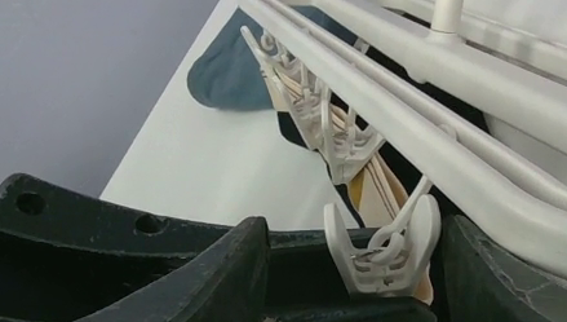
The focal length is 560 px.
Pixel <289, 197> — depth? Reply in plain English.
Answer: Close to 41.8 cm.
Which one is less deep in the scene, pixel <452, 20> or pixel <44, 321>? Reply in plain English.
Answer: It's pixel <44, 321>.
Depth reading at pixel <60, 251>? Reply in plain English.
Answer: 16.3 cm from the camera.
I need to know if pixel <169, 263> is closer than 30 cm to the camera.
Answer: Yes.
In three-dimensional space, how far apart are pixel <360, 87> and pixel <289, 197>? Reply in plain English.
Answer: Close to 23.9 cm.
